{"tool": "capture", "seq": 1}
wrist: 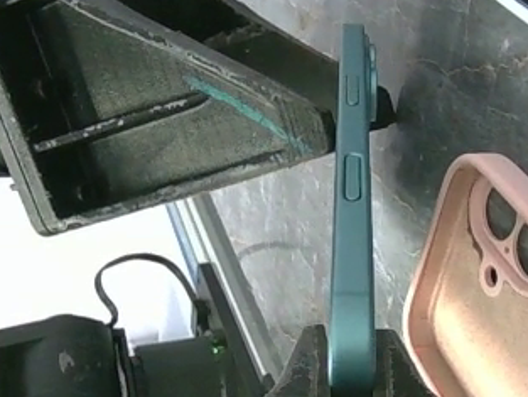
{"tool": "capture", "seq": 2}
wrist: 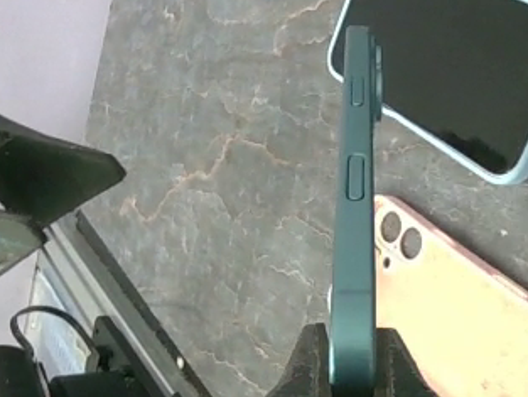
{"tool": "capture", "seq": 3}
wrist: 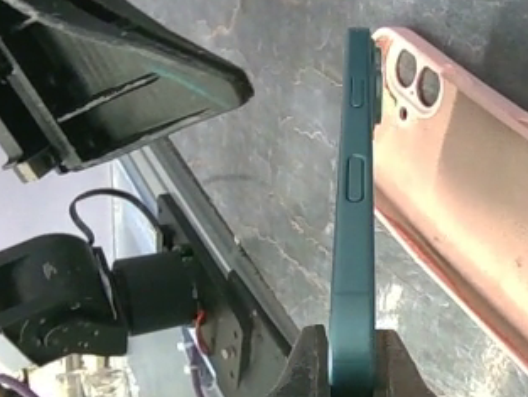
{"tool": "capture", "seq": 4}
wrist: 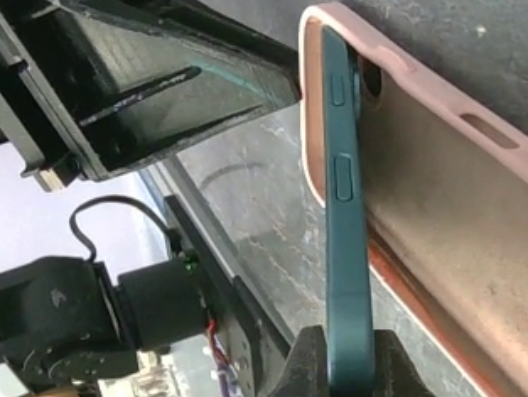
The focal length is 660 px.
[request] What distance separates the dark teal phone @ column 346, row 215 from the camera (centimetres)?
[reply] 12.8
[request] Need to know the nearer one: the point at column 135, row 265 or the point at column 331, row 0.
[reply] point at column 331, row 0
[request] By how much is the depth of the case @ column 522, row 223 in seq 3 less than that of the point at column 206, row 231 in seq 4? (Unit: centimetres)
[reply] 29.0
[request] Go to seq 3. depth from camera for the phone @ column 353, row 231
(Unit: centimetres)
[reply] 12.5
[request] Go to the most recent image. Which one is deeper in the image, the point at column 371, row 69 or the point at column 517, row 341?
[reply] point at column 371, row 69
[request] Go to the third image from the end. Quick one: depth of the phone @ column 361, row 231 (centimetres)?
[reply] 12.4
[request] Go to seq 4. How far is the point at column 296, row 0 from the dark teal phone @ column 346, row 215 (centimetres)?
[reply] 15.3
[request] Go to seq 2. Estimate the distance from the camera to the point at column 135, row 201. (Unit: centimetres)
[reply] 60.9
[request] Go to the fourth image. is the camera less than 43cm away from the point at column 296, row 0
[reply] Yes.
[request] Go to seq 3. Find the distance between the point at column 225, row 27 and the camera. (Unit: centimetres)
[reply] 45.2
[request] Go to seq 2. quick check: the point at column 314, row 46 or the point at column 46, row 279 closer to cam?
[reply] point at column 314, row 46
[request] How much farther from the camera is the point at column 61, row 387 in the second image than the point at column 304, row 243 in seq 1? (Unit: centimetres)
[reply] 19.7
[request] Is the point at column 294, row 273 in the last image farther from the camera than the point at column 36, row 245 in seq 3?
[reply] No.
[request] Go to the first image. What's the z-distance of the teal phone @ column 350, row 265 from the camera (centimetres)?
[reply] 11.6
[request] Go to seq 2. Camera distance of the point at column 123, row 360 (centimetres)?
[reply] 58.9
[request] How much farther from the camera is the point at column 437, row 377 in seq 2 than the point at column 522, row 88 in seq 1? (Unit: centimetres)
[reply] 13.6
